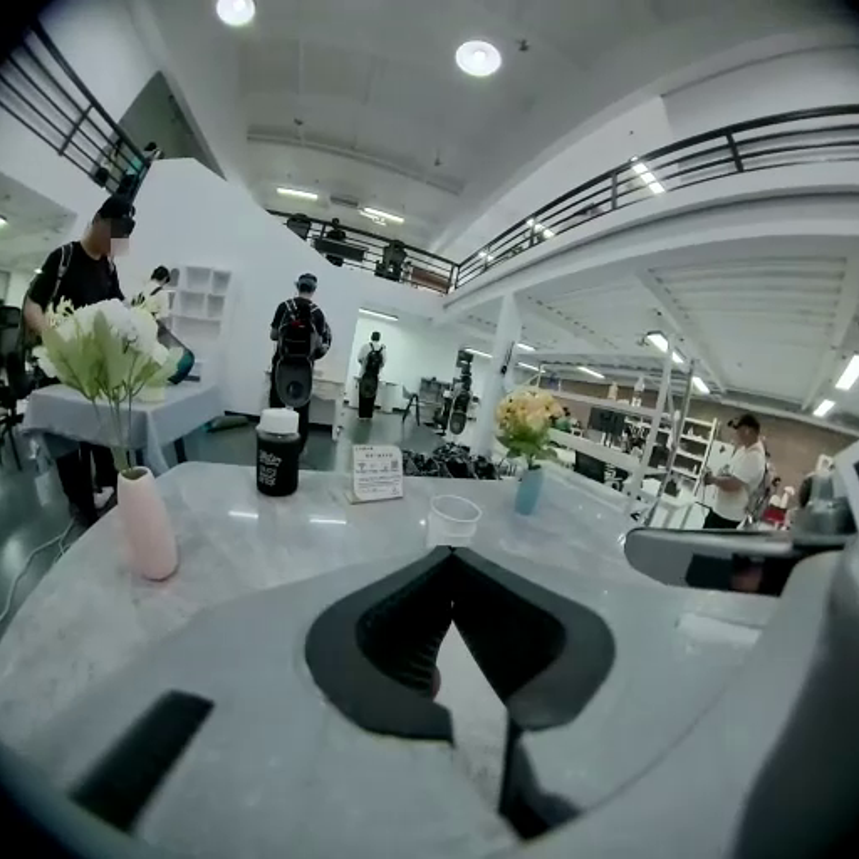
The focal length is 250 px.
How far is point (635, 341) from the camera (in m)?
3.804
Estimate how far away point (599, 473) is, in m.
2.629
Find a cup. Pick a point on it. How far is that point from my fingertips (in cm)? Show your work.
Where the fingertips would meet: pixel (471, 539), depth ≈ 11.0 cm
Cup: pixel (458, 529), depth ≈ 33.0 cm
Ahead = object depth - fingertip depth = 33.0 - 11.0 = 22.0 cm
Right of the fingertips ≈ -0.1 cm
Down from the fingertips ≈ 9.2 cm
Distance = √(ahead² + right² + down²) = √(22.0² + (-0.1)² + 9.2²) = 23.8 cm
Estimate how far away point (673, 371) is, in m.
1.791
